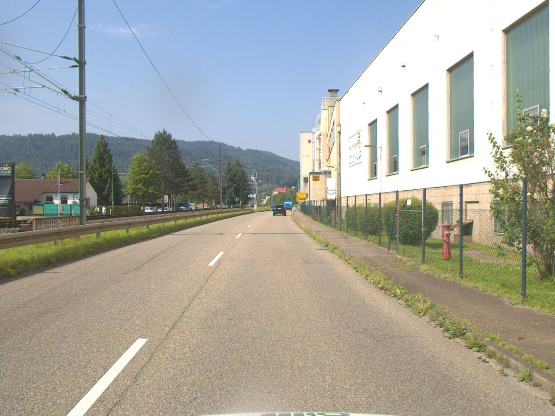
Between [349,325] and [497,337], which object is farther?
[349,325]

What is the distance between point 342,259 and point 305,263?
1570 millimetres

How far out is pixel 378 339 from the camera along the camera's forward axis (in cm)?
650

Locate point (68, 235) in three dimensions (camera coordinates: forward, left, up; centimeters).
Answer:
(1612, 602, -75)

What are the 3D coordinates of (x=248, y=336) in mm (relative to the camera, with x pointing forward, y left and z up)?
(6765, 354, -1482)

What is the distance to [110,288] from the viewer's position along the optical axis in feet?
33.3

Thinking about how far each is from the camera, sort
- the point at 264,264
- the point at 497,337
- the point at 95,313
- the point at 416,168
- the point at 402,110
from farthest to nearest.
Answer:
the point at 402,110, the point at 416,168, the point at 264,264, the point at 95,313, the point at 497,337

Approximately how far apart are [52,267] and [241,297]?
6.07m

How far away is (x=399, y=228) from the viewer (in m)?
16.9

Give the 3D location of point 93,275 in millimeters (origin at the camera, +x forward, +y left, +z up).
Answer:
(11986, 3946, -1373)

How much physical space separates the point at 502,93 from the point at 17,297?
16972 mm

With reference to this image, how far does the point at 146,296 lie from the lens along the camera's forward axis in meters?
9.36

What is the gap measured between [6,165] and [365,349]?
190 ft

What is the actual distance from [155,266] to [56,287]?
392 centimetres

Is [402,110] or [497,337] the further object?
[402,110]

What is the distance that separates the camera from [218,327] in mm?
7069

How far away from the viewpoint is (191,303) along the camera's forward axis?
875cm

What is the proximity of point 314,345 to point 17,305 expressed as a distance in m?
4.80

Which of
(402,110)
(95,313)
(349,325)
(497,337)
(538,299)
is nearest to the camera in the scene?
(497,337)

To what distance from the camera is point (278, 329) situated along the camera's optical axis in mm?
6919

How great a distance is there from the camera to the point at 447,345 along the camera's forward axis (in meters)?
6.35

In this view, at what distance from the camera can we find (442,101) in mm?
25839

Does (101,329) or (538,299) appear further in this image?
(538,299)
